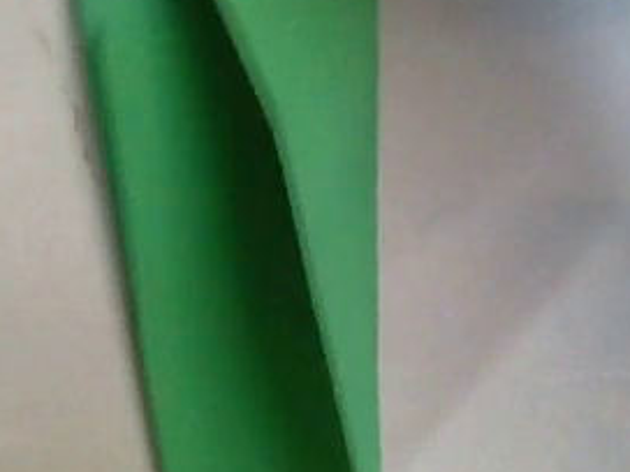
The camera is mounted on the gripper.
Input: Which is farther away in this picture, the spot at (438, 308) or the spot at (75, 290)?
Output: the spot at (438, 308)
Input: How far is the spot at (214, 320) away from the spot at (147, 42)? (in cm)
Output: 2.9 centimeters
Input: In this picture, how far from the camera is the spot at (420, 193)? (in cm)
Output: 12.6 centimeters
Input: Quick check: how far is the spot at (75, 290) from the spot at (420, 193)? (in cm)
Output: 5.8 centimeters
